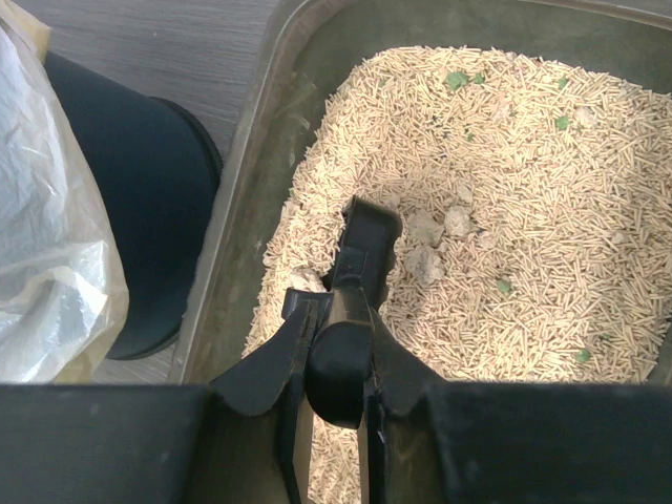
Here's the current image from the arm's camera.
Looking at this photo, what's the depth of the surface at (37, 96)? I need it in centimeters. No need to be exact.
approx. 20cm
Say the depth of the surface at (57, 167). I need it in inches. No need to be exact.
approx. 8in
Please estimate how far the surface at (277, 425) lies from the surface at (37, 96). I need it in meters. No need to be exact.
approx. 0.21m
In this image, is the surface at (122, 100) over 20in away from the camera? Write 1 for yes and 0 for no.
0
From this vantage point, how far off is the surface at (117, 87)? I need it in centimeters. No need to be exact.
approx. 33cm
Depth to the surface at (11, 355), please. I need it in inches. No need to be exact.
approx. 8in
